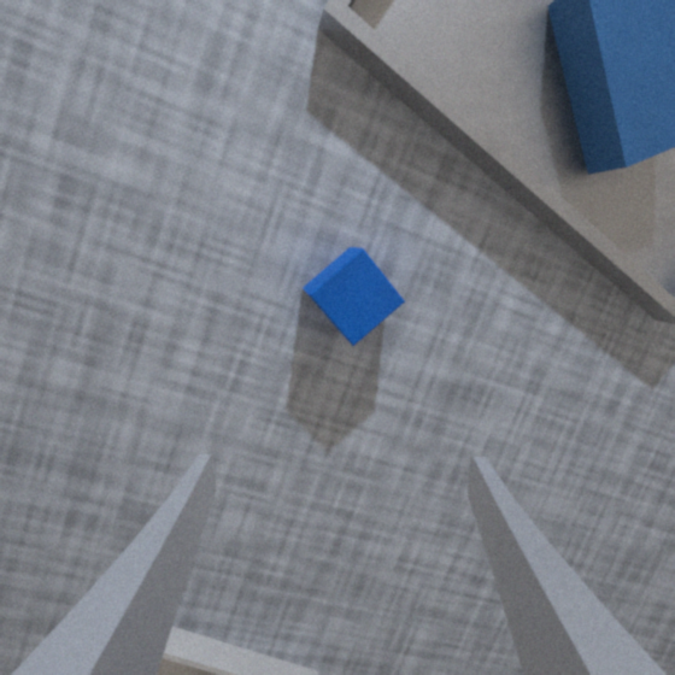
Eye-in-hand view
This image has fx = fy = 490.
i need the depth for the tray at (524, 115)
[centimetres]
24.2 cm
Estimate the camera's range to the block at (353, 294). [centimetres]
21.6 cm
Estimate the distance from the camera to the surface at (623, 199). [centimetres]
25.9 cm
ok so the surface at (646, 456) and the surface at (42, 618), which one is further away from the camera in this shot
the surface at (646, 456)
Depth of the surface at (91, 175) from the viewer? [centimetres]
21.8 cm
